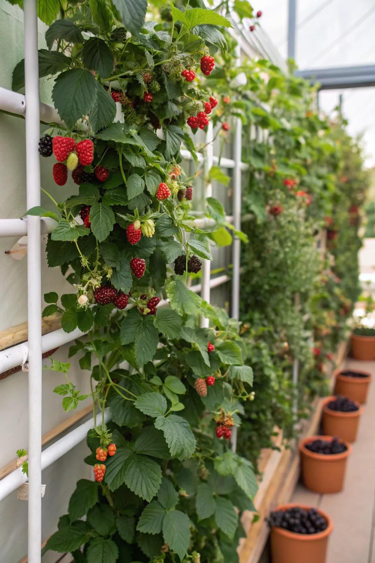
> I'd like the distance from the camera to the black berry cluster seen at (298, 520).
Roughly 8.8 feet
> Please work out how wide the terracotta pot seen at (322, 467) is.
Roughly 0.7 feet
> How much distance separates the camera from the terracotta pot seen at (322, 467)?
Roughly 10.5 feet
> how long is the black berry cluster seen at (298, 520) actually, not in the image
Roughly 0.6 feet
> If you measured straight from the black berry cluster seen at (298, 520) to the terracotta pot seen at (322, 467) with a ruler, what would you get?
Roughly 1.8 feet
> How much length does the pot rim seen at (303, 535) have?
Roughly 0.6 feet
